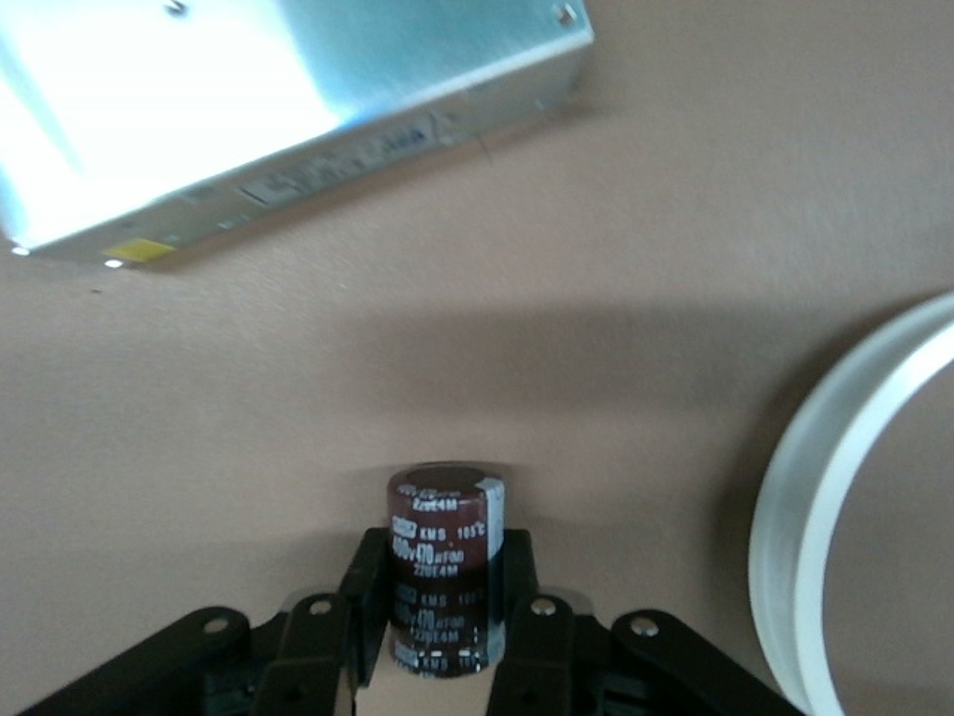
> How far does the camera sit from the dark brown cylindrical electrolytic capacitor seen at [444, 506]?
about 13.7 centimeters
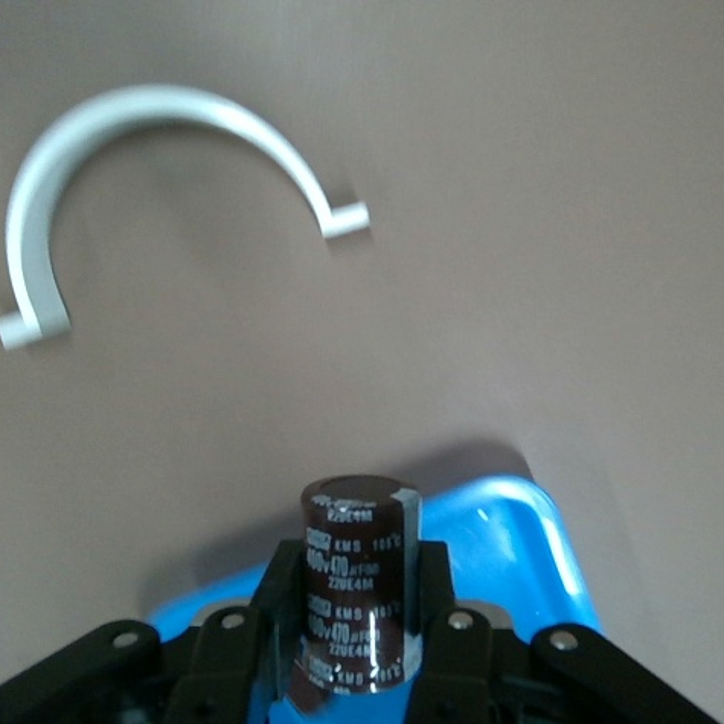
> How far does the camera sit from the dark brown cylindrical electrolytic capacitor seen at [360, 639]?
about 13.9 centimeters
